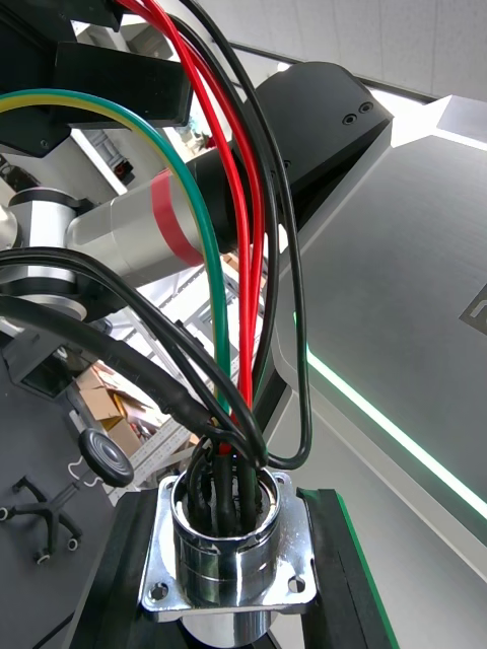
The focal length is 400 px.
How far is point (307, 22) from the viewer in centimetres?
286.7

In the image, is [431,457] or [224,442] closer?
[224,442]

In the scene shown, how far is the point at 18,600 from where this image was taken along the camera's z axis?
1.560 meters

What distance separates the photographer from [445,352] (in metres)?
0.146

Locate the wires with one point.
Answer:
[244, 253]

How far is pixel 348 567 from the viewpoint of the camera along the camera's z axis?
0.088m

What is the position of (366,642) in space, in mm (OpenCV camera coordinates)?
(23, 59, 73)

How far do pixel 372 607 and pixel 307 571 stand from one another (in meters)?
0.016

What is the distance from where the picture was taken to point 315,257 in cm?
18.7

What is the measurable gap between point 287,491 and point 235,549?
1.14 inches

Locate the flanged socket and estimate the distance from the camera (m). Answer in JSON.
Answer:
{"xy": [228, 568], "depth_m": 0.085}

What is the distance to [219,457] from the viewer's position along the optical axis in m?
0.098

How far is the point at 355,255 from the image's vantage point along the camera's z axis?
177mm

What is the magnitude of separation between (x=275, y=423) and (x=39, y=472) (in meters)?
2.357

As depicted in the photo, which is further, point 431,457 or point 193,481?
point 431,457

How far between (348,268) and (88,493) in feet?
8.964

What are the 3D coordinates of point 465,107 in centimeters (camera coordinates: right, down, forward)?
(10.6, -10.1, 18.5)

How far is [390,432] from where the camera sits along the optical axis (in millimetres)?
152
